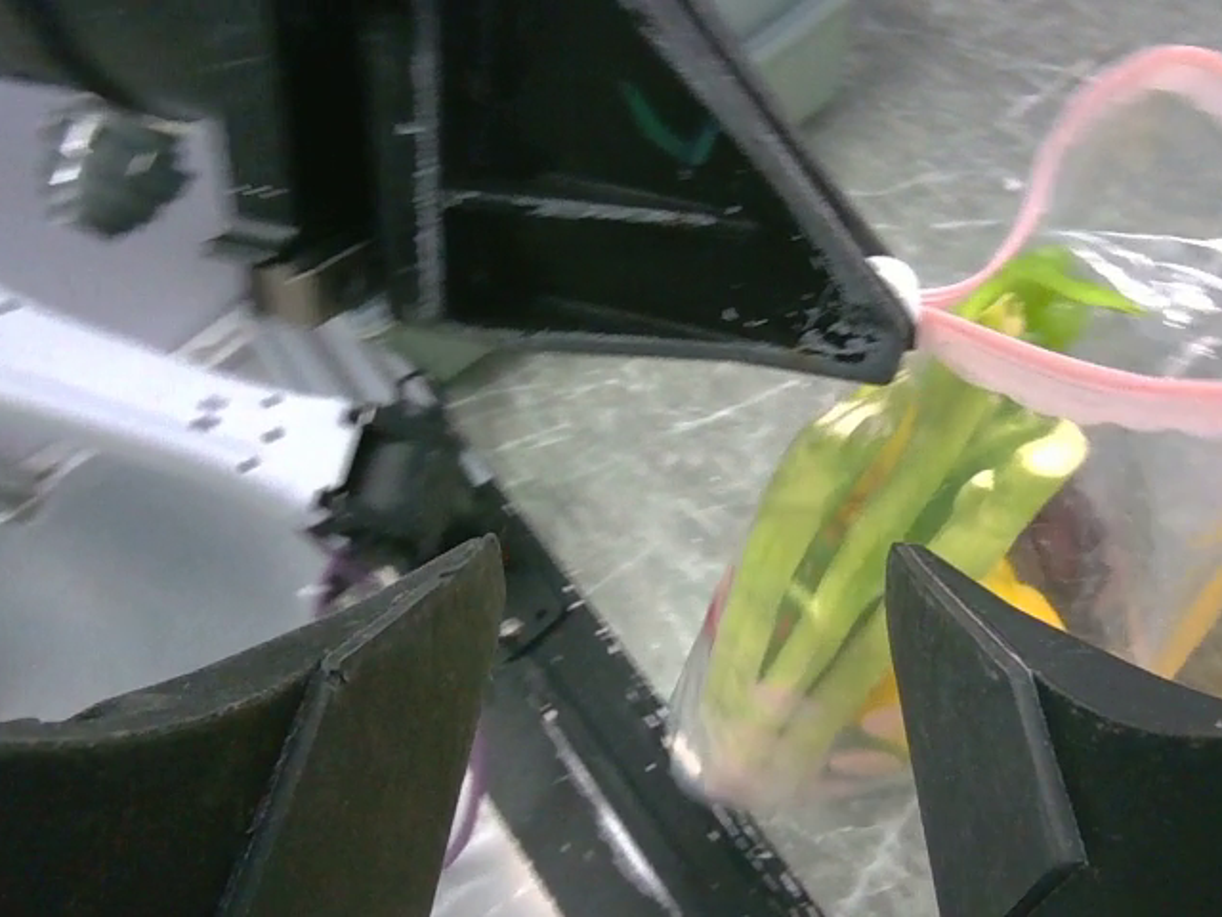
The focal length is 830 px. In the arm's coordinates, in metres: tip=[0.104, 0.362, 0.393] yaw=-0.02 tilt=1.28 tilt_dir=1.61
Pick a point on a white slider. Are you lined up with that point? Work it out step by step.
White slider: at (6, 363)
Spot straight below the gripper: (833, 732)
Offset right in the image ≈ -0.332 m
Offset up in the image ≈ 0.132 m
Image right, in the arm's axes = (cos(yaw), sin(yaw)) = (cos(-0.02), sin(-0.02)) = (1.000, -0.020)
Image up, in the arm's axes = (-sin(yaw), cos(yaw)) = (0.020, 1.000)
Move = offset right × image right + offset up × image up = -0.332 × (1.000, -0.020) + 0.132 × (0.020, 1.000) = (-0.329, 0.139) m
New position = tip + move = (0.104, 0.362) + (-0.329, 0.139) = (-0.225, 0.501) m
Length of the move = √((-0.329)² + 0.139²) = 0.357 m
Lined up (within 0.02 m)? 0.357 ≥ 0.02, so no
